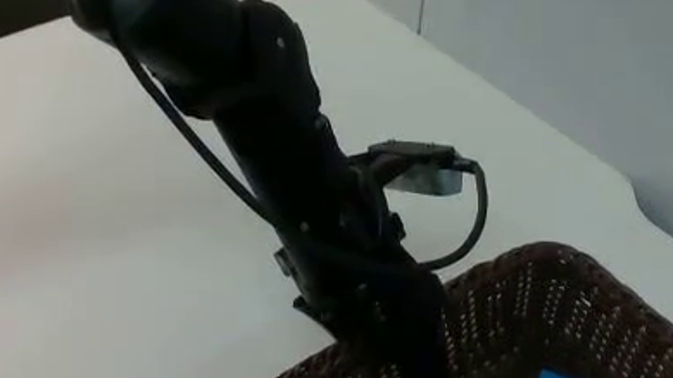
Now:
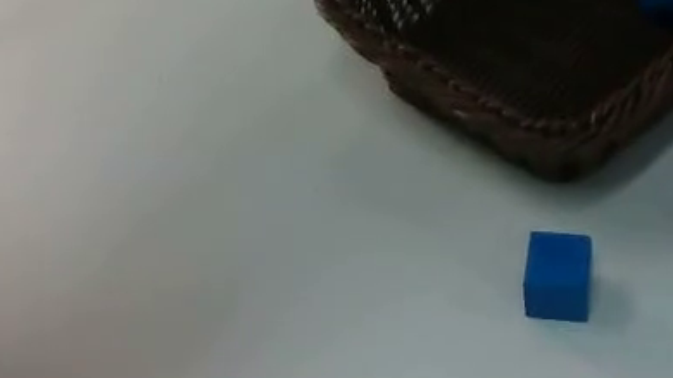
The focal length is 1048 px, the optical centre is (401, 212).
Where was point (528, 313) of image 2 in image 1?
out of view
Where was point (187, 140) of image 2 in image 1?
out of view
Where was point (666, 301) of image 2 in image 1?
out of view
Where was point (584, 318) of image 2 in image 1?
out of view
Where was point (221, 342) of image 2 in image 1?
out of view
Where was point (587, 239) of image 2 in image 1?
out of view
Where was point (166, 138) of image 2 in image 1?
out of view
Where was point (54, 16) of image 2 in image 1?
out of view
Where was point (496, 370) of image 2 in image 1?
out of view
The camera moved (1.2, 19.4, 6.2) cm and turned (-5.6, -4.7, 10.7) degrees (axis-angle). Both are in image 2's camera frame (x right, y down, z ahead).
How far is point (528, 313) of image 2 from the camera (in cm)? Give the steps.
In image 1: out of view, so can't triangulate
Depth ≈ 47.7 cm
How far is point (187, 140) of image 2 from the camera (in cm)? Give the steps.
In image 1: out of view, so can't triangulate
Depth ≈ 58.3 cm
